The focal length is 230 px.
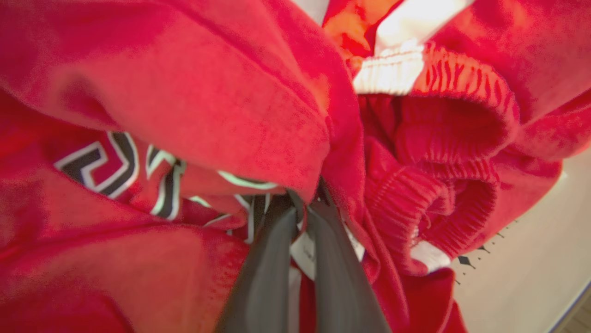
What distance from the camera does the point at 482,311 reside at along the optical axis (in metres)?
0.110

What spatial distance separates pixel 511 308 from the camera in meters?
0.105

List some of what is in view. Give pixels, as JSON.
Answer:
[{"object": "printed crest", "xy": [116, 162]}]

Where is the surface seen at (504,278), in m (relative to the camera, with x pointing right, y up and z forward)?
(0.112, -0.066, 0.115)

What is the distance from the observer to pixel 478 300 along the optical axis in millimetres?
115

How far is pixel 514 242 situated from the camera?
12.2cm

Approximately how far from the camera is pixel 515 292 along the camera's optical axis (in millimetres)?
109

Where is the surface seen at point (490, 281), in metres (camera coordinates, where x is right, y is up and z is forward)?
(0.105, -0.068, 0.117)

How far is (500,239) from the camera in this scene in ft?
0.415

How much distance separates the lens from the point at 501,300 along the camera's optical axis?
0.110 meters

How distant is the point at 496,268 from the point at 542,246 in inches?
1.03

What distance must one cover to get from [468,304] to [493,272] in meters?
0.023

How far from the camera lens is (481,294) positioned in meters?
0.116
